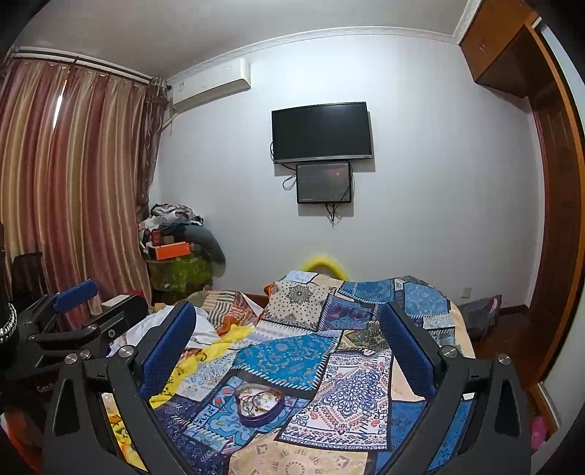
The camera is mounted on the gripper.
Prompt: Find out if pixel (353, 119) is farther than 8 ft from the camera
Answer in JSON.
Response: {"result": false}

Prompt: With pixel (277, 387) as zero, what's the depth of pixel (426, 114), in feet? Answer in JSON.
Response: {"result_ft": 2.7}

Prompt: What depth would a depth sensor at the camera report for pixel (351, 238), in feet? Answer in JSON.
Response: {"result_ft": 5.4}

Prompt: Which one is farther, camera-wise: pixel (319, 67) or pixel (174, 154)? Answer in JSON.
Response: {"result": "pixel (174, 154)"}

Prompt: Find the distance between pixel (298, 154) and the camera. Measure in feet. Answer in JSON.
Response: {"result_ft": 5.2}

